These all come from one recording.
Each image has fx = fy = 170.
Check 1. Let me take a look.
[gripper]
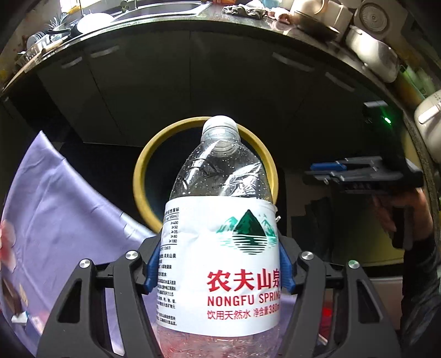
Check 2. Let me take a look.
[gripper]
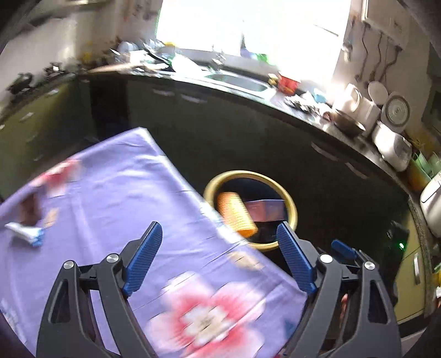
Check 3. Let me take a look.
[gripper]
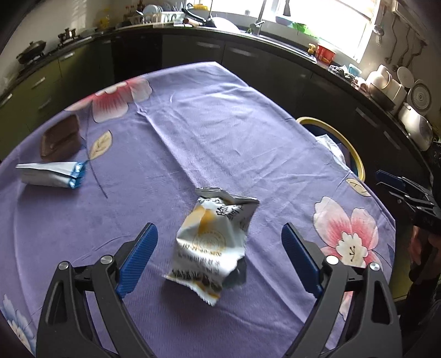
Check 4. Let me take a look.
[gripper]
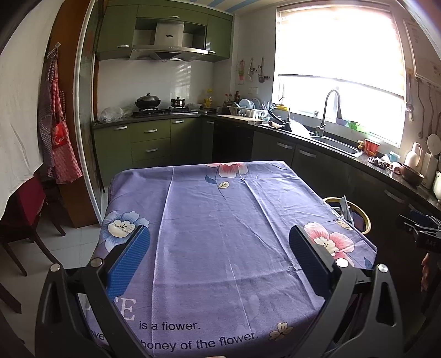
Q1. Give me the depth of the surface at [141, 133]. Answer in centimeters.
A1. roughly 165.0 centimetres

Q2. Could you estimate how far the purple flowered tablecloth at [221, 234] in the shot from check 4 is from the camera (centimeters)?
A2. roughly 34.1 centimetres

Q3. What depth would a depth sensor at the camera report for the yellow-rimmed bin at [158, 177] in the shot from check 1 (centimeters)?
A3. roughly 30.9 centimetres

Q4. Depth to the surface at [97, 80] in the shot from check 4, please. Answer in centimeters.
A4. roughly 144.0 centimetres

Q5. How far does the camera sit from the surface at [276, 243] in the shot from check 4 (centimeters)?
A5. roughly 32.1 centimetres

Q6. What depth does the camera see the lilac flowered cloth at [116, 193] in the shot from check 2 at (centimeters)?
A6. roughly 29.1 centimetres

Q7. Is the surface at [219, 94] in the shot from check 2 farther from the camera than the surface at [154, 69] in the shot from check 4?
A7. no

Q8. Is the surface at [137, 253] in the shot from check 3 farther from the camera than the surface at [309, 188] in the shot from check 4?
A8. no

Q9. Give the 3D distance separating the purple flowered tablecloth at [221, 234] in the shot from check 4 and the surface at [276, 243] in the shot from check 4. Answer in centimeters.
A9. roughly 11.8 centimetres

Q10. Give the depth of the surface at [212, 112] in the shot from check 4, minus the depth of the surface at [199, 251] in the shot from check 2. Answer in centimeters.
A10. 190.5 centimetres

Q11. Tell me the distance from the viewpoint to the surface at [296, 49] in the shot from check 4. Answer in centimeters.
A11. roughly 127.5 centimetres

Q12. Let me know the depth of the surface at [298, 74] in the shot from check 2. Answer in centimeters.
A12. roughly 87.4 centimetres

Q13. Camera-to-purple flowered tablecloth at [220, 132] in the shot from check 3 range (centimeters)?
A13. roughly 22.0 centimetres

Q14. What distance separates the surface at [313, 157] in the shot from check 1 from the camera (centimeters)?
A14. roughly 83.9 centimetres

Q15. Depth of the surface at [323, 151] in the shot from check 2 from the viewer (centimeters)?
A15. roughly 58.9 centimetres

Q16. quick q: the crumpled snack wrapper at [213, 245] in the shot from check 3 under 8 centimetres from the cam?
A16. no

